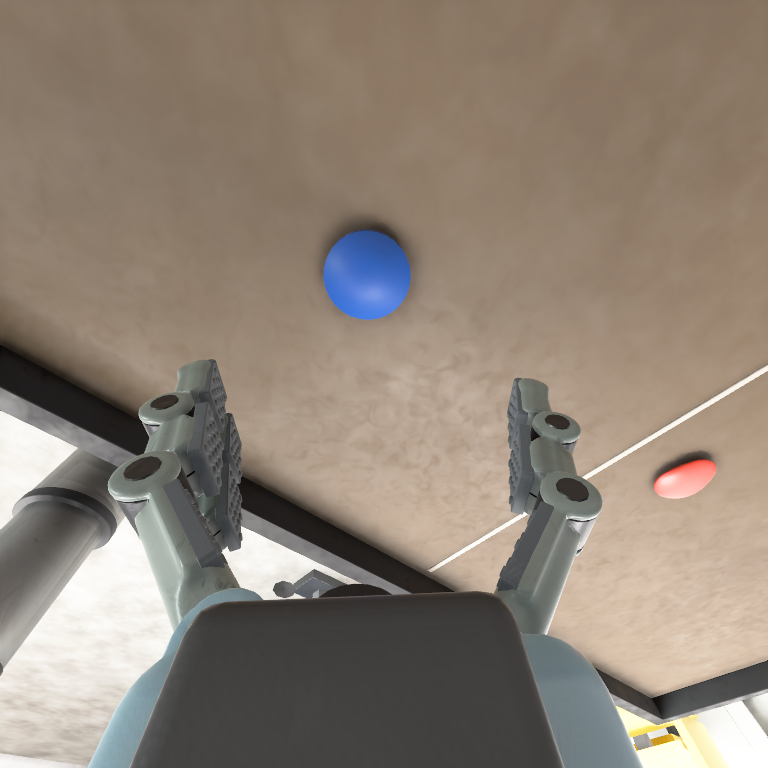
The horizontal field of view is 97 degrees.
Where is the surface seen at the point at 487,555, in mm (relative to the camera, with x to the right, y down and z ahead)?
(193, 320, 634)

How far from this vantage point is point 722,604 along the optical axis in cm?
76.3

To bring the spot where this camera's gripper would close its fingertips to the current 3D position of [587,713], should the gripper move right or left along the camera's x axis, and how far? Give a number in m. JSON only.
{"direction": "right", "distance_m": 0.030}

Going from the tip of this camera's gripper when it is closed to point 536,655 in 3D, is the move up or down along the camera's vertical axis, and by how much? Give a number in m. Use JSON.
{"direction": "down", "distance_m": 0.030}

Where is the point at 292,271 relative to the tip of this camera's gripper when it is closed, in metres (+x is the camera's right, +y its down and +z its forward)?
(-0.091, -0.126, 0.214)

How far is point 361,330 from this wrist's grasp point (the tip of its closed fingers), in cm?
26.1

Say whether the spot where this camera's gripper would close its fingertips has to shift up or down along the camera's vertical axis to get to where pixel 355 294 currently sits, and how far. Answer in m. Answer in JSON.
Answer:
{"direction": "up", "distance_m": 0.097}

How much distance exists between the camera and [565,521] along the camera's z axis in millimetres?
85

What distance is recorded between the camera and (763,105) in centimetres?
30.2

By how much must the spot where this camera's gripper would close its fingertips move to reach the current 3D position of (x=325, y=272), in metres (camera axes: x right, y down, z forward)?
(-0.054, -0.120, 0.200)

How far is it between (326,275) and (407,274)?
83mm

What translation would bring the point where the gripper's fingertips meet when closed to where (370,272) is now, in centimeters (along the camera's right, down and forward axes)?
(-0.8, -11.5, 18.2)

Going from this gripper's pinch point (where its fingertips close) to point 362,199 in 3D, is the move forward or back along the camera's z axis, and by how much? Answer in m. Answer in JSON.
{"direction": "forward", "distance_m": 0.182}

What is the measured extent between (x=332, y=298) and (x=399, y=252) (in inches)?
3.28

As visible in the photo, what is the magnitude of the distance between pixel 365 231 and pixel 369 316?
0.084 meters

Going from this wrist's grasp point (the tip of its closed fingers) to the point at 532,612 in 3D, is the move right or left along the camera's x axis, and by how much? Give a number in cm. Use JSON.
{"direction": "right", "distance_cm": 3.6}

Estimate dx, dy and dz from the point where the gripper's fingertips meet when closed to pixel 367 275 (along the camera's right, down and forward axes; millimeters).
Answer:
(-10, -112, 183)

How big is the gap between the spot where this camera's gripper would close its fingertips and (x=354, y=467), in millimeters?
382

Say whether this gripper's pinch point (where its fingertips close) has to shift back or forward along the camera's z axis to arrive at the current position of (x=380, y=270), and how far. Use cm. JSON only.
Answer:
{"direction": "forward", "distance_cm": 18.4}

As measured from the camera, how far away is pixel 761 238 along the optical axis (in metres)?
0.361
